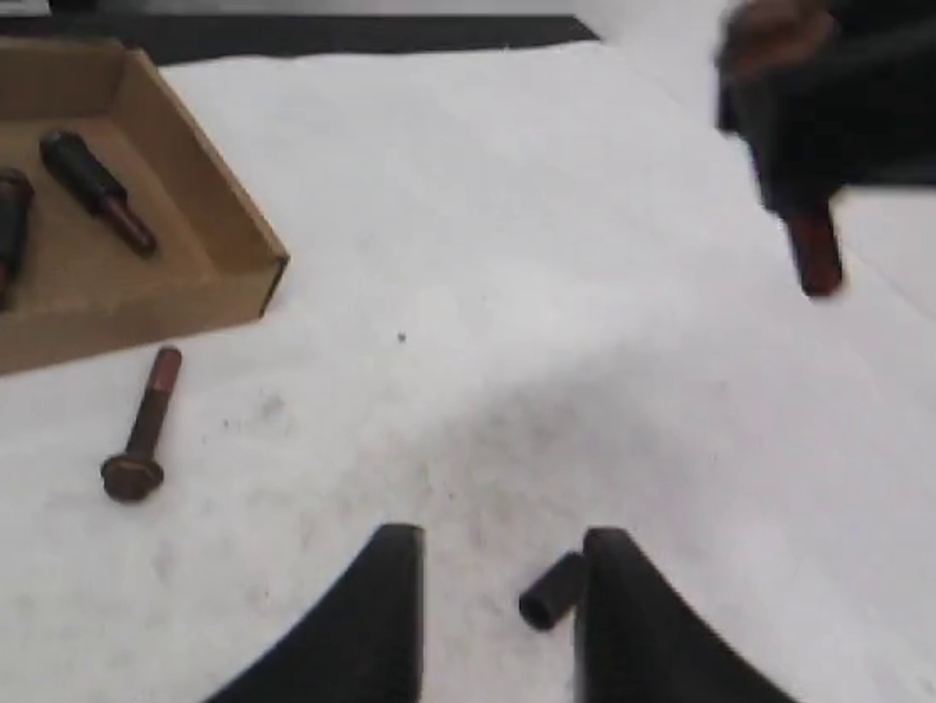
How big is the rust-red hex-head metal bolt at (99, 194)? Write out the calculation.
True size ≈ 7.5 cm
Edges: (47, 132), (150, 255)
Size in pixels = √((150 − 47)² + (255 − 132)²) = 160 px
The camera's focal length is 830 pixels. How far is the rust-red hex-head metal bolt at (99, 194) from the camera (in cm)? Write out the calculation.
Distance from the camera = focal length × true size ÷ size in pixels = 830 × 7.5 ÷ 160 = 38.9 cm
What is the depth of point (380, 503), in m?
0.333
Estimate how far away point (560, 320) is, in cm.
46.8
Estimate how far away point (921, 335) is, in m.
0.654
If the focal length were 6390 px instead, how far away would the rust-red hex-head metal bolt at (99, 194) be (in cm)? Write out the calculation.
Distance from the camera = focal length × true size ÷ size in pixels = 6390 × 7.5 ÷ 160 = 299.5 cm
